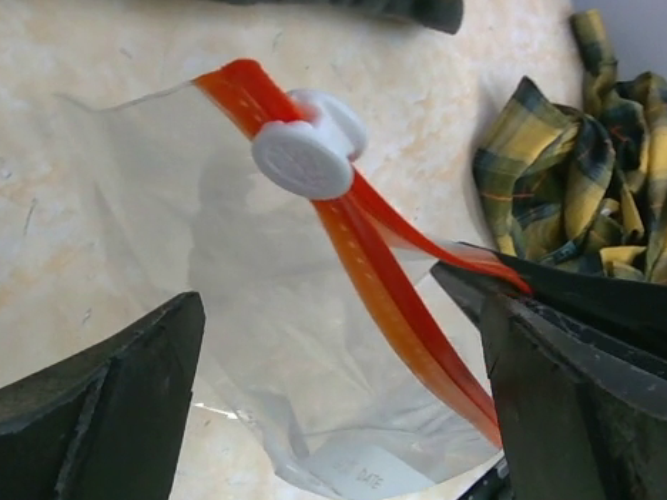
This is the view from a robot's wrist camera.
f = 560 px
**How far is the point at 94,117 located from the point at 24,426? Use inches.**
10.1 inches

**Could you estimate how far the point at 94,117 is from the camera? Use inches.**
11.5 inches

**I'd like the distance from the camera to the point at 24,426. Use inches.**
2.7 inches

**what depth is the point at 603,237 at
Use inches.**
20.1 inches

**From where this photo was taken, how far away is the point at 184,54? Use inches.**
12.8 inches

